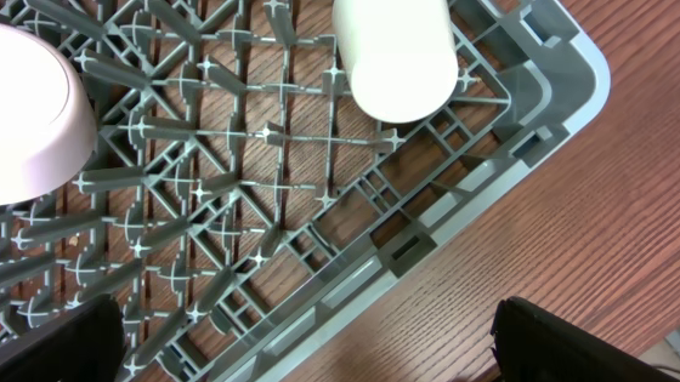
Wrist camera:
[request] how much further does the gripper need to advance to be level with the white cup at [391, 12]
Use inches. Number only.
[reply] 6.1
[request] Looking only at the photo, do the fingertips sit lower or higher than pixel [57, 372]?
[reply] higher
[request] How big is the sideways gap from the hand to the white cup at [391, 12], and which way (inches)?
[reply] right: 1.7
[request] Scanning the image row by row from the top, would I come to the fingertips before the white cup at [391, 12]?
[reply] no
